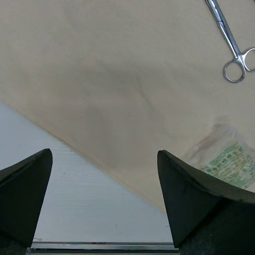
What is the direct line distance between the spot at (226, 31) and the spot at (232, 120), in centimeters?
11.9 cm

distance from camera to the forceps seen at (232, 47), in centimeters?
28.2 cm

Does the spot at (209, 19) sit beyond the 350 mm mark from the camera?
no

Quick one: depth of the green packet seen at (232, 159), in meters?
0.295 m

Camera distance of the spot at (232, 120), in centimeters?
30.8 cm

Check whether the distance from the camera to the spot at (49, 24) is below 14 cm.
no

